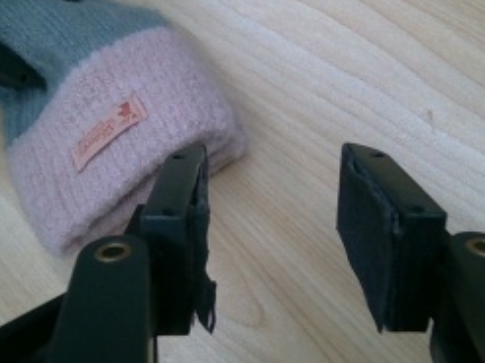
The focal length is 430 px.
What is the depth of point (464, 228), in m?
0.154
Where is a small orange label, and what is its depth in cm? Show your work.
Pixel: (128, 114)
Edge pixels: (73, 158), (140, 104)
Apparent span = √((140 − 73)² + (158 − 104)²) = 86 px
Actual span ≈ 3.3 cm
Depth = focal length × actual span ÷ apparent span = 430 × 3.3 ÷ 86 = 16.5 cm
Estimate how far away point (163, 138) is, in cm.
15.4
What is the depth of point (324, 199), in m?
0.164
